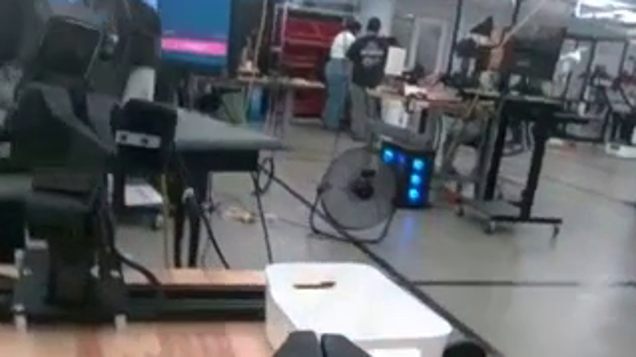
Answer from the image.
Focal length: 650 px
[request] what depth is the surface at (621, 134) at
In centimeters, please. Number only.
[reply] 568.6
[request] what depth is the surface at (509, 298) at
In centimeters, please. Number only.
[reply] 354.3
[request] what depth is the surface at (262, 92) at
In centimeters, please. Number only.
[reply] 544.1
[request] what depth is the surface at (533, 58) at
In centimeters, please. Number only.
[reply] 481.0
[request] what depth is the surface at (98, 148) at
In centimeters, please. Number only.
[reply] 42.7
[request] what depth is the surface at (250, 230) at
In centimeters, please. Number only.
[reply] 387.7
